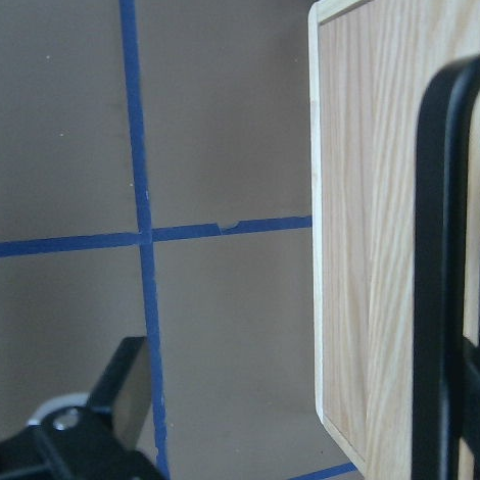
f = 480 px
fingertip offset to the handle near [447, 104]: right by 3.6 cm, up by 7.7 cm and back by 2.4 cm
